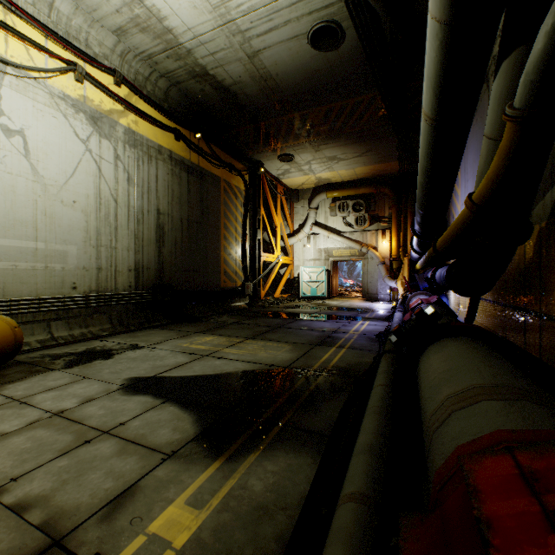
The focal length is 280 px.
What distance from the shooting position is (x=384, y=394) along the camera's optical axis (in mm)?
2445

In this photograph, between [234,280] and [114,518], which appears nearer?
[114,518]

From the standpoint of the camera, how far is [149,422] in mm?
2559

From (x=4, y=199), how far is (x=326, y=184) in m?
15.3

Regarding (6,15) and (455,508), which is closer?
(455,508)

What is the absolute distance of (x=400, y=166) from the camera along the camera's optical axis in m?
14.5

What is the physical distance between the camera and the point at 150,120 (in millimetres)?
8008

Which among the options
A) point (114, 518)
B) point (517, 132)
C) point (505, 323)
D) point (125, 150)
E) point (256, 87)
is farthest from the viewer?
point (256, 87)

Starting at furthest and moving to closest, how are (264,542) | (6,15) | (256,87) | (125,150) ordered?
(256,87) → (125,150) → (6,15) → (264,542)

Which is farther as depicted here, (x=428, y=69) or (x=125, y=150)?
(x=125, y=150)

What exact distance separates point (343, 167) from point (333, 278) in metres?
6.97

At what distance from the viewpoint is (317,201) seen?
56.5ft

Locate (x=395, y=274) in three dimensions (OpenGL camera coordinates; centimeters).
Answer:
(651, 17, -1526)

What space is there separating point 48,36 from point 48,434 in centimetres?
771

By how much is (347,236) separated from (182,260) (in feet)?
35.1

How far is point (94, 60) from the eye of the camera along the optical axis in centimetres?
658

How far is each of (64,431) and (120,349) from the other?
9.55 ft

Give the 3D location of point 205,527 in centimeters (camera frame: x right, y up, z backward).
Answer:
(-38, -134, -149)

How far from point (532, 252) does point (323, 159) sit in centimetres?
1172

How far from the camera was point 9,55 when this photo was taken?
5.21 metres

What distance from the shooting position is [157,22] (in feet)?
20.8

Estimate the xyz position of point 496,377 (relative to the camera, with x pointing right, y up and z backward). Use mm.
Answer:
(1205, -551, -1527)

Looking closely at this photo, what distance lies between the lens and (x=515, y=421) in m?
1.09
